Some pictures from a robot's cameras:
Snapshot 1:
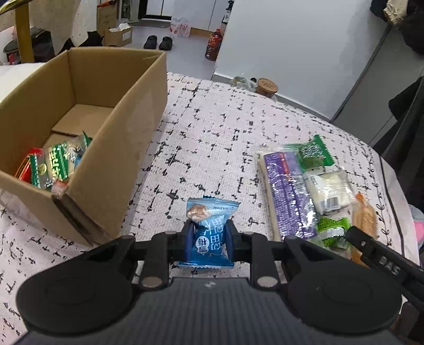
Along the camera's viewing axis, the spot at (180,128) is 25.6 cm out.
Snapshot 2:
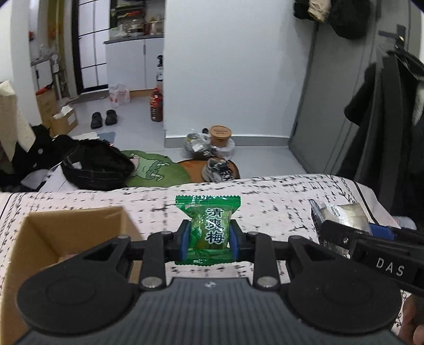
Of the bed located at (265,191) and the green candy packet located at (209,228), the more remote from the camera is the bed.
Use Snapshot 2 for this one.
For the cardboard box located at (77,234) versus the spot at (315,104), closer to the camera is the cardboard box located at (77,234).
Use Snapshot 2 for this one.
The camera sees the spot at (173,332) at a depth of 3.8 cm.
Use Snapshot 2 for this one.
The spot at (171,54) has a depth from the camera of 94.9 cm.
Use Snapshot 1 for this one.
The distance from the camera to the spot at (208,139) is 25.1 cm.
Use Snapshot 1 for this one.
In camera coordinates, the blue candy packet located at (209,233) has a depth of 13.6 cm.
